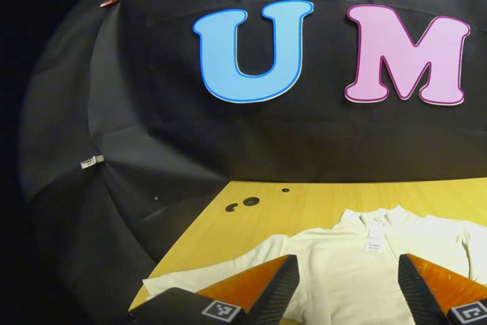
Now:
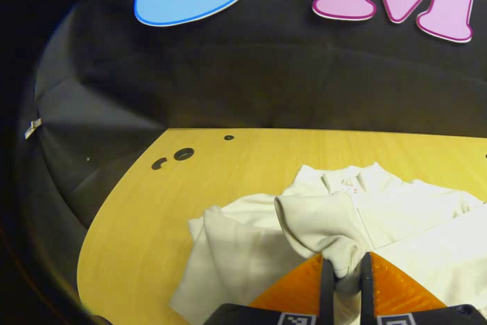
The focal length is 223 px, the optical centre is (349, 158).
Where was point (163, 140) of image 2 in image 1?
[230, 190]
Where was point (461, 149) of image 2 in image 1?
[469, 188]
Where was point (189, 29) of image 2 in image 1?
[257, 106]
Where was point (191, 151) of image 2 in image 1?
[257, 199]
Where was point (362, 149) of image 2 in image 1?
[389, 196]
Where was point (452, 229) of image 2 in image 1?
[453, 246]
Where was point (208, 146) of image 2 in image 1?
[270, 196]
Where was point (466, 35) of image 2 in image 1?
[459, 98]
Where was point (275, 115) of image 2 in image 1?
[321, 173]
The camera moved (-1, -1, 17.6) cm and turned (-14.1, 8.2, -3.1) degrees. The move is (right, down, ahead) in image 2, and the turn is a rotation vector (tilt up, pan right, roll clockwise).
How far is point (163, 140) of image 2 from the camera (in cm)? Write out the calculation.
In image 1: (230, 190)
Lens distortion: too large to triangulate
Depth by eye: about 46.5 cm
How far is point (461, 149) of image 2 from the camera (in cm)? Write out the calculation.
In image 1: (469, 188)
Lens distortion: too large to triangulate
Depth by eye: about 59.8 cm
